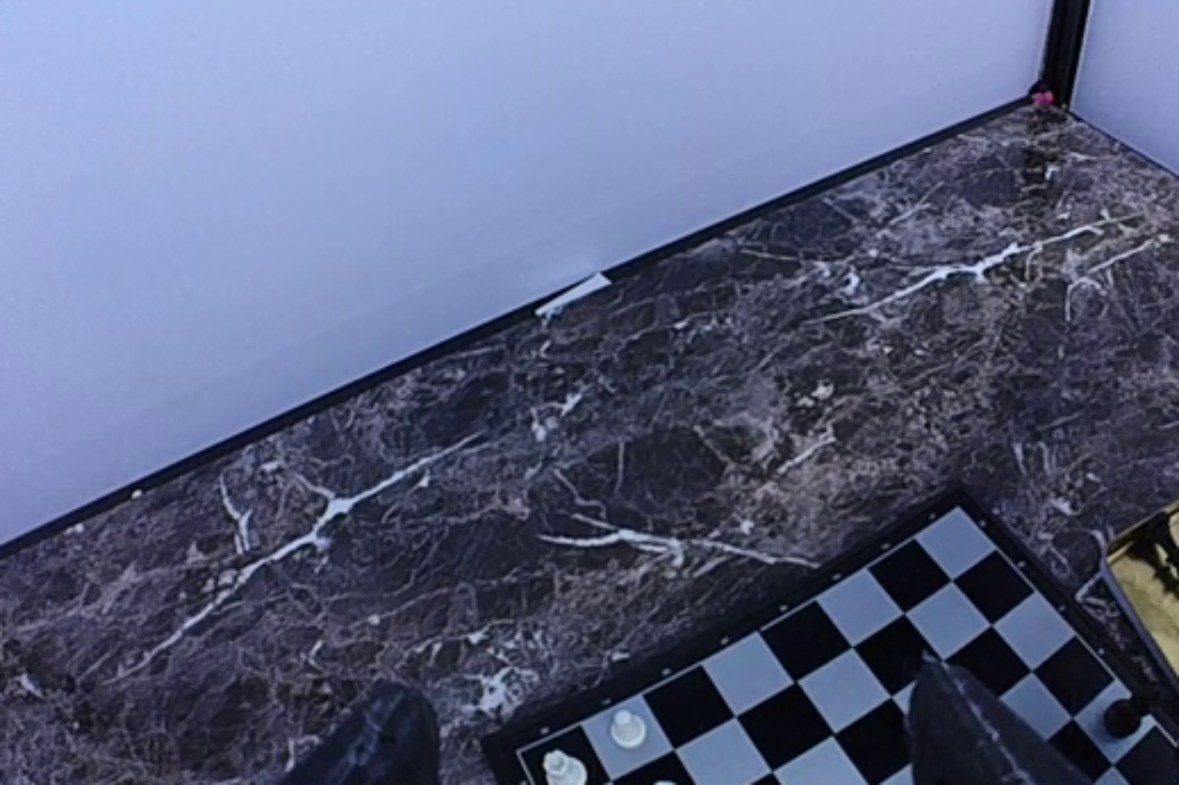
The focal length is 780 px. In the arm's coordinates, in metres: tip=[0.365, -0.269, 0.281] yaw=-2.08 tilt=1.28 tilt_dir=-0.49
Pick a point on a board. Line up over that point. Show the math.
Board: pixel (774, 713)
Going straight down, the gripper lands: below the picture
Gap right in the picture ~ 0.031 m
Gap up in the picture ~ 0.087 m
Picture right, in the arm's axes = (cos(yaw), sin(yaw)) = (cos(-2.08), sin(-2.08)) = (-0.487, -0.873)
Picture up, in the arm's axes = (-sin(yaw), cos(yaw)) = (0.873, -0.487)
Move = gap right * picture right + gap up * picture up = 0.031 * (-0.487, -0.873) + 0.087 * (0.873, -0.487) = (0.061, -0.069) m
Target = tip + move = (0.365, -0.269) + (0.061, -0.069) = (0.426, -0.338) m
Length of the move = sqrt(0.061**2 + (-0.069)**2) = 0.092 m
Lined up before moving (within 0.02 m)? 0.092 >= 0.02, so no
